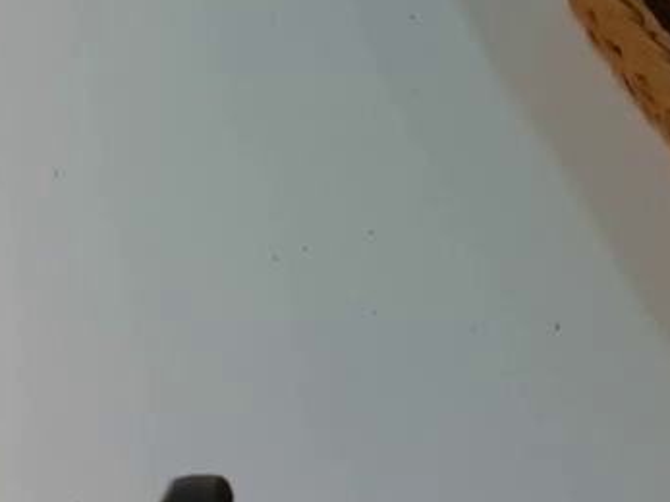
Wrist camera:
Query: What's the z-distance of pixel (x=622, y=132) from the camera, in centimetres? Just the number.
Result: 54.9
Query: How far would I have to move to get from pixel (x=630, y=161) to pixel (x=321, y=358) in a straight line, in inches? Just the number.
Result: 6.9
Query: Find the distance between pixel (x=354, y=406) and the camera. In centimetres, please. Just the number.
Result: 45.6
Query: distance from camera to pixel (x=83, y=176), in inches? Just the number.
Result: 20.9
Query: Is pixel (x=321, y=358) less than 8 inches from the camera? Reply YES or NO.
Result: NO
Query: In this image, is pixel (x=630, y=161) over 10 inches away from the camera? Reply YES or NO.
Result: YES
